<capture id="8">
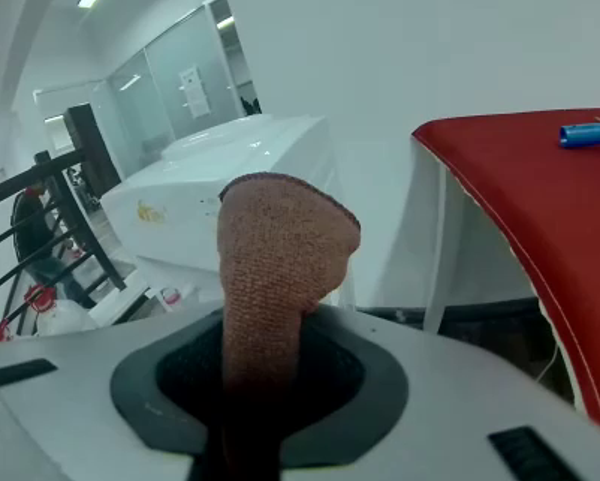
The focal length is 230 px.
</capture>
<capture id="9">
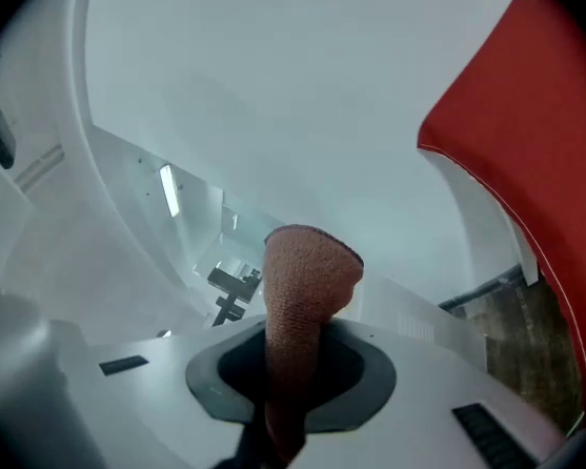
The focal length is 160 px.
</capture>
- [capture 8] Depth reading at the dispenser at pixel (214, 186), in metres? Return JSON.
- {"estimate_m": 0.16}
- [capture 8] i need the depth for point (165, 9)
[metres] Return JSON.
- {"estimate_m": 1.60}
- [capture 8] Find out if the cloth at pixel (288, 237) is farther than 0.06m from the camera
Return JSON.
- {"estimate": true}
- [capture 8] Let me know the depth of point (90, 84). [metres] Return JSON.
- {"estimate_m": 2.16}
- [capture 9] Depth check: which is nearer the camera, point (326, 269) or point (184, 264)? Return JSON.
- {"estimate": "point (326, 269)"}
